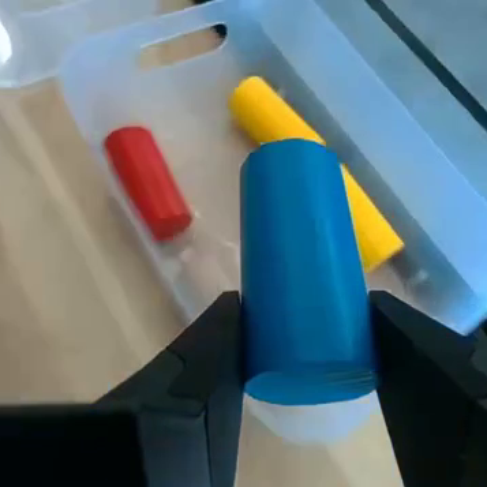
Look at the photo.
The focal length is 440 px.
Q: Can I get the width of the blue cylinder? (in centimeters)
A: about 2.6 centimetres
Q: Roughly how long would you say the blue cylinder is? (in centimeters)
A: about 6.2 centimetres
